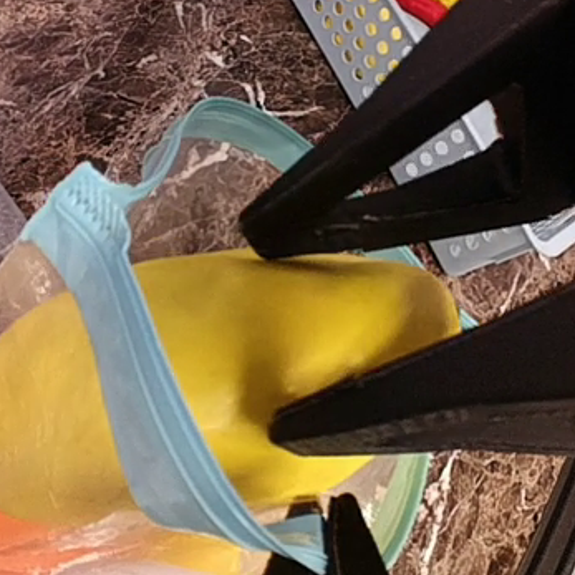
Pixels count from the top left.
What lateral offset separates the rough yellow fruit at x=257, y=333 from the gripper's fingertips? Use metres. 0.012 metres to the left to line up with the rough yellow fruit at x=257, y=333.
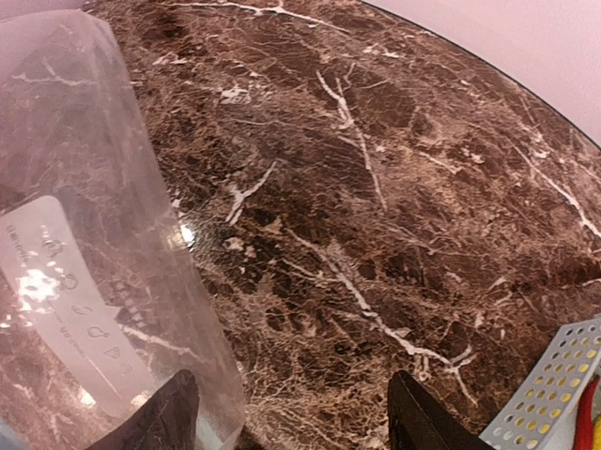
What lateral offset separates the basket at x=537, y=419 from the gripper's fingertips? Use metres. 0.186 metres to the right to line up with the basket at x=537, y=419.
